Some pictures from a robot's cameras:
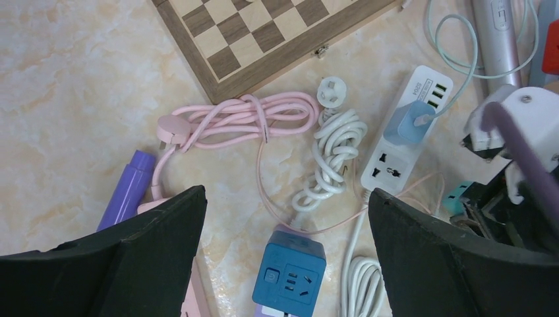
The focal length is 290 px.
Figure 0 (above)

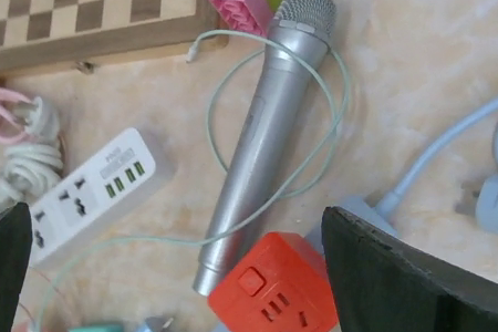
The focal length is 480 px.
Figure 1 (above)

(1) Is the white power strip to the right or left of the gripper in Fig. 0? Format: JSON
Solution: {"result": "right"}
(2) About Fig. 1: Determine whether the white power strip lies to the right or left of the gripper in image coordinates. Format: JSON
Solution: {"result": "left"}
